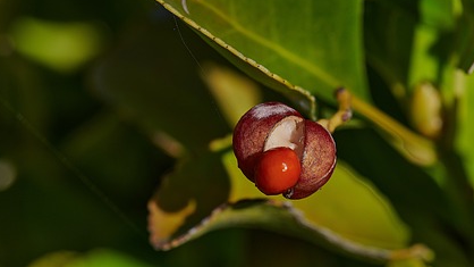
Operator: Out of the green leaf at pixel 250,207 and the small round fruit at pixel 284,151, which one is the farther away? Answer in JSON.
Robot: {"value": "green leaf"}
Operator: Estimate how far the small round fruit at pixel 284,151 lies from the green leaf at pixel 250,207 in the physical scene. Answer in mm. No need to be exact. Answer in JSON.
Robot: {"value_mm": 25}
